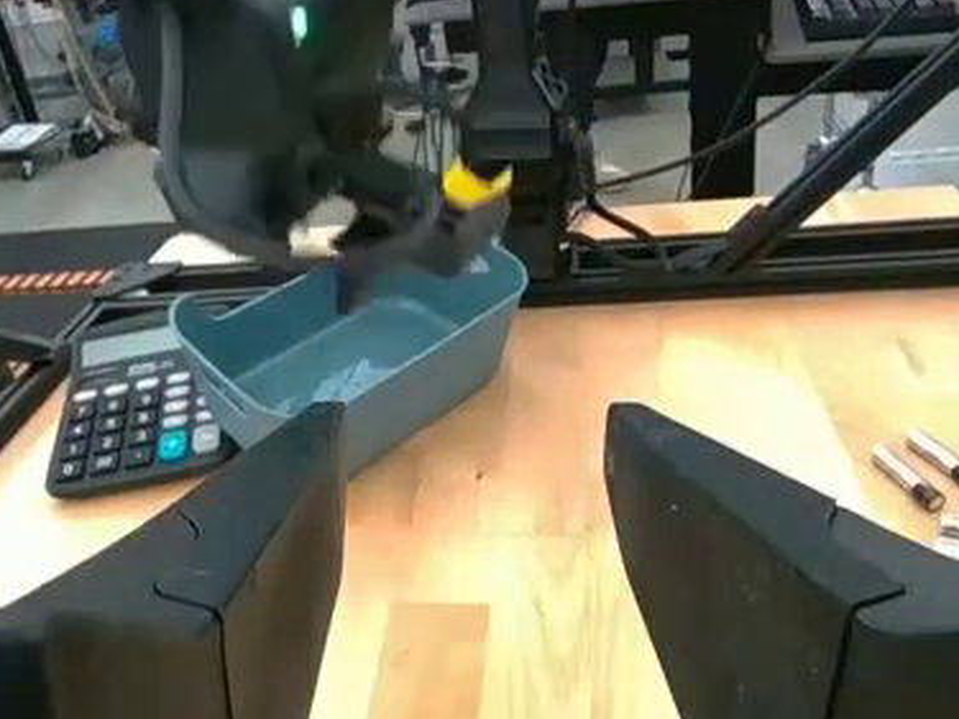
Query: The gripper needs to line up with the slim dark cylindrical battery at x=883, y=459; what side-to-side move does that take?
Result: 236 millimetres right.
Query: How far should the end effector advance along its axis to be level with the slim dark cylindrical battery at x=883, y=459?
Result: 282 millimetres.
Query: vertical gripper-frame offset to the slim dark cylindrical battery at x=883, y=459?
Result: 176 millimetres down.
